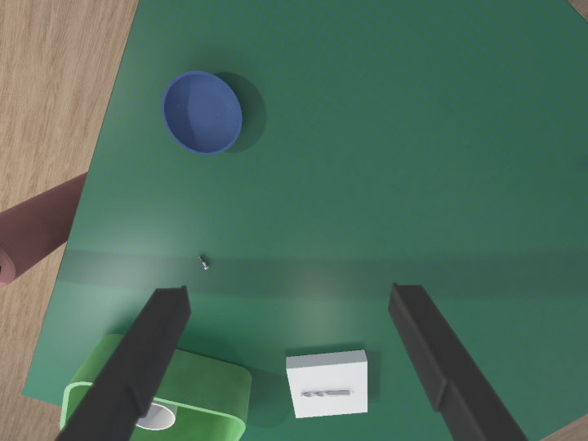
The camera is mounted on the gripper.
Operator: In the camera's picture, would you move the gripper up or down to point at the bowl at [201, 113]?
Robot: In the picture, up.
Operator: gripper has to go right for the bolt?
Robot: No.
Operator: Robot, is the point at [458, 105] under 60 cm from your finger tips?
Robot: Yes.
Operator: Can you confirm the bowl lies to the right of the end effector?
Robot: No.
